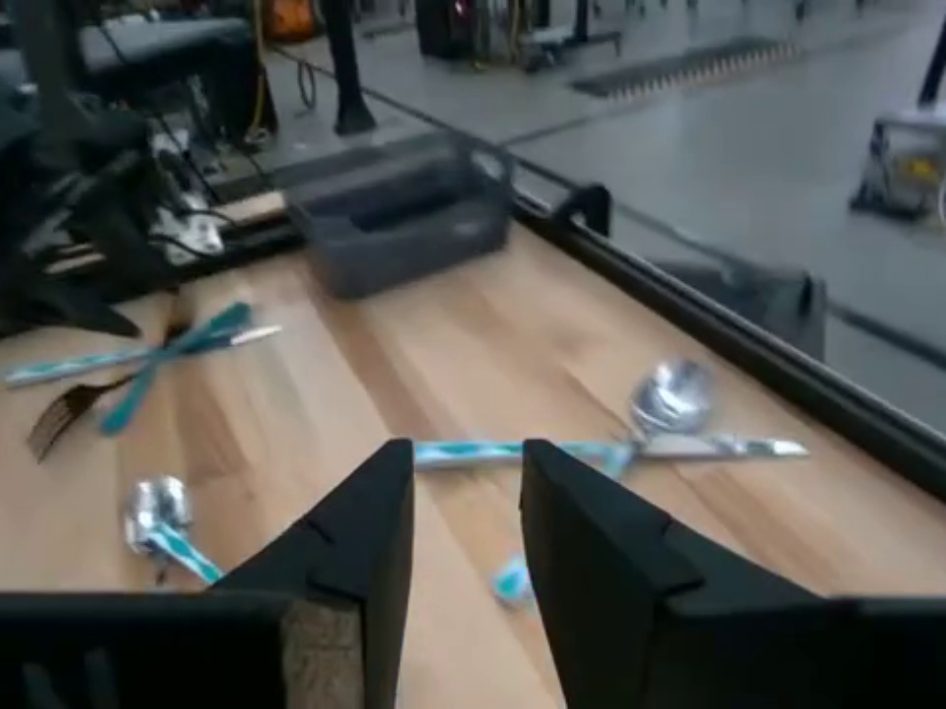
Operator: How far are the pincers' tips from the spoon located at (673,392)? (Unit: cm) Roughly is fine.
Robot: 32 centimeters.
